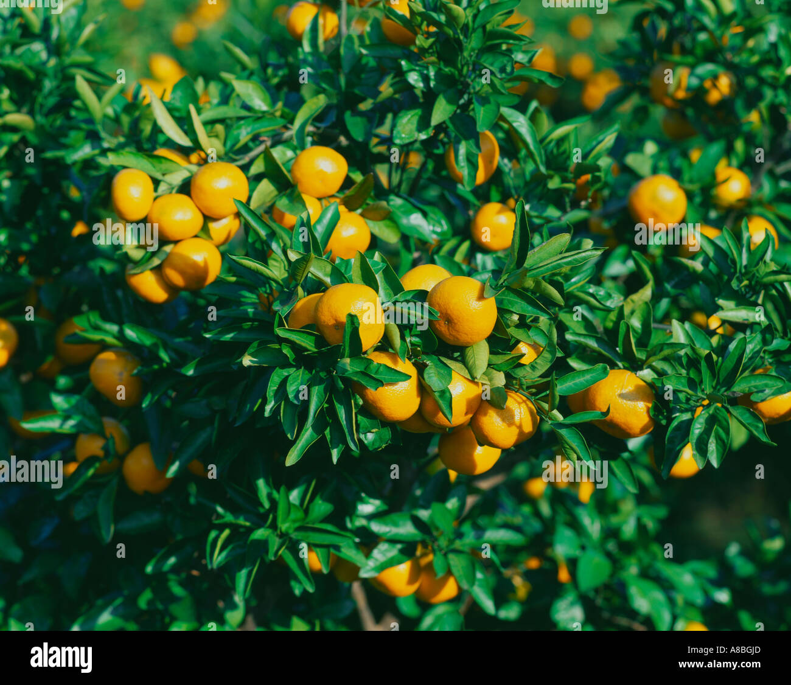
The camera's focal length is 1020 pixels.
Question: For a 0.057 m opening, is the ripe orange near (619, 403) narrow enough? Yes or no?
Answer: No

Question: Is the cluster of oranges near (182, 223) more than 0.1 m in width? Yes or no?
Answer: Yes

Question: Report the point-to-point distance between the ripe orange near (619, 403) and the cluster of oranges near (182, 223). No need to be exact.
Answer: Around 0.44 m

